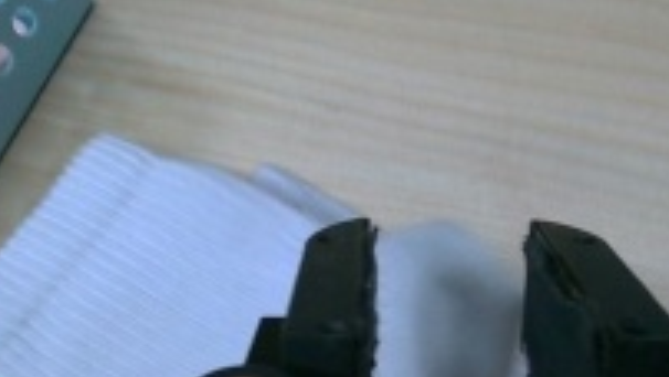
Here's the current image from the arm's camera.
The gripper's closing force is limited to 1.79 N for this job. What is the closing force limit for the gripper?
The closing force limit is 1.79 N.

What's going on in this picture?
Two black gripper jaws reach in from the bottom edge near a piece of whitish ribbed fabric lying on a light wood-grain surface, with part of a dark green object with holes in the top left corner.

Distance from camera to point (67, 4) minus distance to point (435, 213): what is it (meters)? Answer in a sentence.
Taking point (435, 213) as the reference, point (67, 4) is farther away by 0.056m.

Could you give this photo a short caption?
A dark two-fingered gripper hovers over pale ribbed fabric on a wooden surface.

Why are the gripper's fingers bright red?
They aren't red; the gripper's fingers are black.

